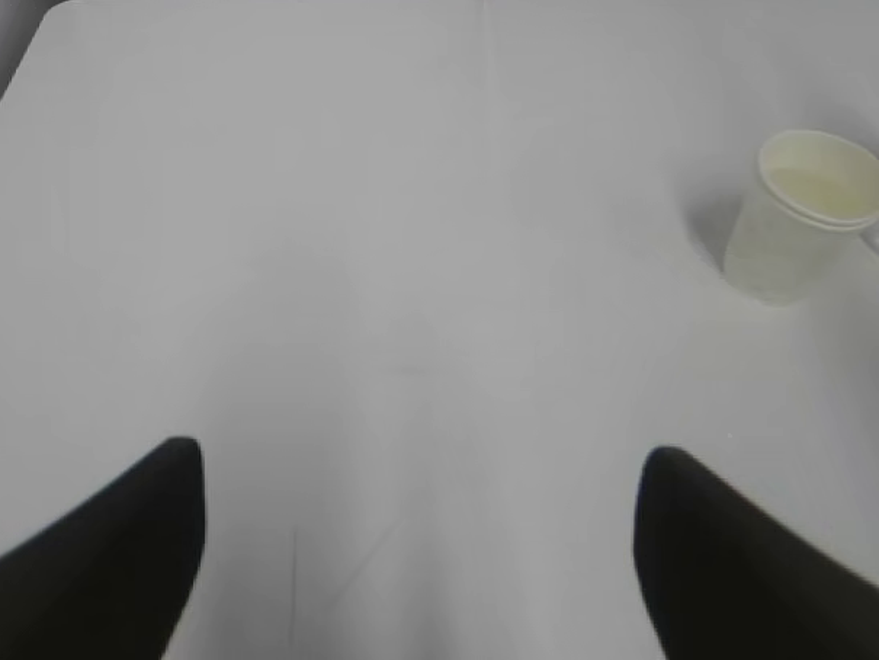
Input: In a straight line, how far is the cup at x=801, y=217 from the fingertips?
Output: 33.3 cm.
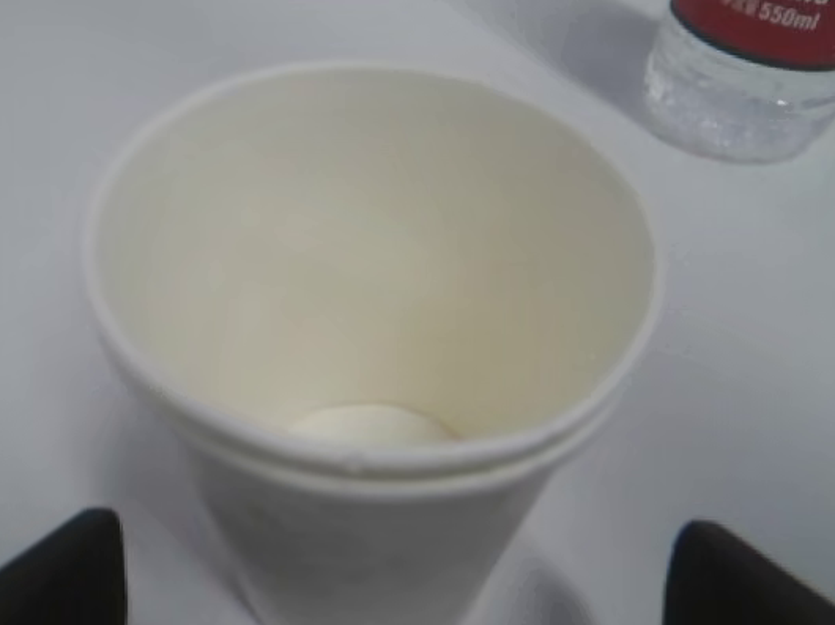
Input: In a straight line, how far is the cup at x=375, y=310 from the fingertips?
Output: 5.1 cm.
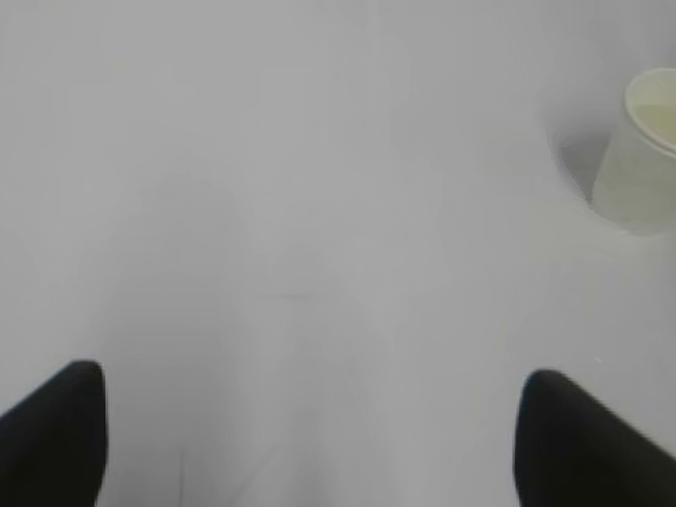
Input: In a straight line, how far is the cup at x=669, y=150 from the fingertips?
Output: 33.0 cm.
